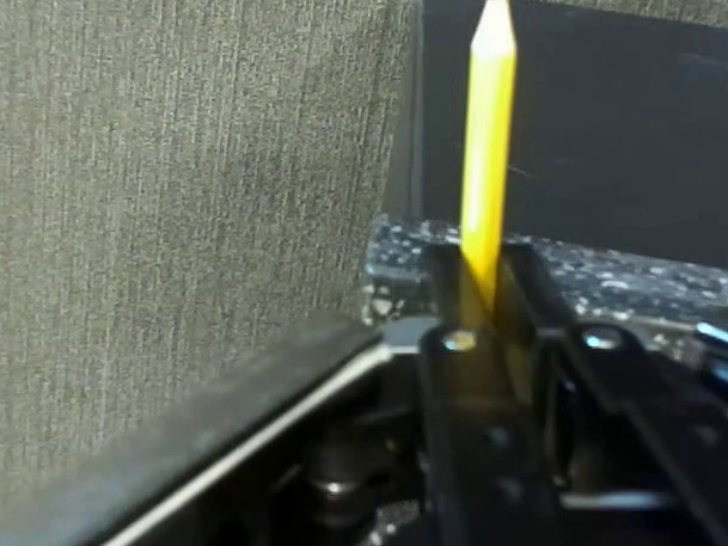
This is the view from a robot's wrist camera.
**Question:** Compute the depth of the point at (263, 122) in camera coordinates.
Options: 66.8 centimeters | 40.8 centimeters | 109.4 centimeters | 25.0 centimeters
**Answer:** 109.4 centimeters

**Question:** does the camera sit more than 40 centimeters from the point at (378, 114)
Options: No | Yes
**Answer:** Yes

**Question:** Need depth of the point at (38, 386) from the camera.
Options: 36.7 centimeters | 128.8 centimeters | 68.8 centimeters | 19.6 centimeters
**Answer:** 128.8 centimeters

